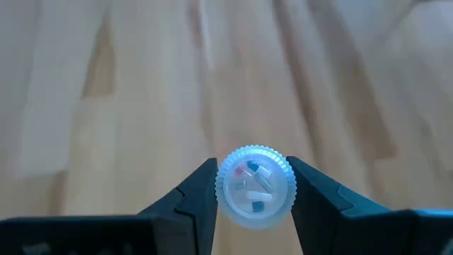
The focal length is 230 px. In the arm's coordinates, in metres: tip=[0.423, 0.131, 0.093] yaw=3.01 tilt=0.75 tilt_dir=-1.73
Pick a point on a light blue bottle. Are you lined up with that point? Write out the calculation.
Light blue bottle: at (255, 187)
Where the gripper would land if lowered straight down: (253, 166)
Offset right in the image ≈ -0.001 m
Offset up in the image ≈ -0.012 m
Image right, in the arm's axes = (cos(yaw), sin(yaw)) = (cos(3.01), sin(3.01)) = (-0.991, 0.131)
Image up, in the arm's axes = (-sin(yaw), cos(yaw)) = (-0.131, -0.991)
Move = offset right × image right + offset up × image up = -0.001 × (-0.991, 0.131) + (-0.012) × (-0.131, -0.991) = (0.003, 0.012) m
Target = tip + move = (0.423, 0.131) + (0.003, 0.012) = (0.426, 0.143) m
Distance to move = √(0.003² + 0.012²) = 0.012 m
Lined up (within 0.02 m)? 0.012 < 0.02, so yes
